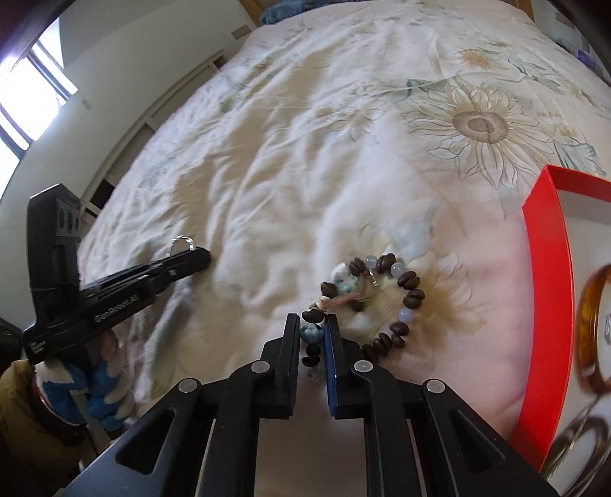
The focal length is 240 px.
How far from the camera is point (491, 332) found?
88mm

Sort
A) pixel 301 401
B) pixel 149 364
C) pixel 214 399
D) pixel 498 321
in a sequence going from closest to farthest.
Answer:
1. pixel 214 399
2. pixel 498 321
3. pixel 301 401
4. pixel 149 364

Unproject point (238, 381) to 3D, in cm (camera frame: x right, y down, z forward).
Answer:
(-2.5, 4.1, 7.0)

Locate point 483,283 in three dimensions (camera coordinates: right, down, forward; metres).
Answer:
(0.089, 0.012, 0.098)

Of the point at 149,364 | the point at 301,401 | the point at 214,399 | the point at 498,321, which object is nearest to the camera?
the point at 214,399

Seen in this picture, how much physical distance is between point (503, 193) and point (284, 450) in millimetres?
203

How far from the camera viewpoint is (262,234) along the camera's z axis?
176 mm

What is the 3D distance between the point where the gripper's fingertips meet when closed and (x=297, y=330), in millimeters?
24

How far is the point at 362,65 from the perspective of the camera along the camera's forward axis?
0.243 metres

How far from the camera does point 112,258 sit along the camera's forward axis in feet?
0.888

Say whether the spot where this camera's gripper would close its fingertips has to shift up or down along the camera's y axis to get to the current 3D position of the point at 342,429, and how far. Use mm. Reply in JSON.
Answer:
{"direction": "down", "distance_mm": 52}

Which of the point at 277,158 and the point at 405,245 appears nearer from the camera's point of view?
the point at 405,245

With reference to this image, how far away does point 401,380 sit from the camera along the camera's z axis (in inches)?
2.86

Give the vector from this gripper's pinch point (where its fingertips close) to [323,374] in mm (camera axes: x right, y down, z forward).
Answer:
(5, 25, -12)

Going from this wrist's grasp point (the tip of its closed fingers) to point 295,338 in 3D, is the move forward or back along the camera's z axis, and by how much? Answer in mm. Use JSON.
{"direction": "back", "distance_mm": 28}

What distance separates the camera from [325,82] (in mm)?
252

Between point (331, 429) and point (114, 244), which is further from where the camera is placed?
point (114, 244)

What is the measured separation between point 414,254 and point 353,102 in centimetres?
17.6

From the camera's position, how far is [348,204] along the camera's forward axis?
15.6cm

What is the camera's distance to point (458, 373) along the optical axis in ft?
0.289

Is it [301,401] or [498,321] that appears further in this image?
[301,401]

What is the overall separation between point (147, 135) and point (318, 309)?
1667 millimetres

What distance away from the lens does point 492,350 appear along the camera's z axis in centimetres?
8.4

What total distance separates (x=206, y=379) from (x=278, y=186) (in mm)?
165

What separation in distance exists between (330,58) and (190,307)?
1.342 feet

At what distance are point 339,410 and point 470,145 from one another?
181 mm

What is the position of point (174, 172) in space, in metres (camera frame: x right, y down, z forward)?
(-0.205, -0.132, 0.292)
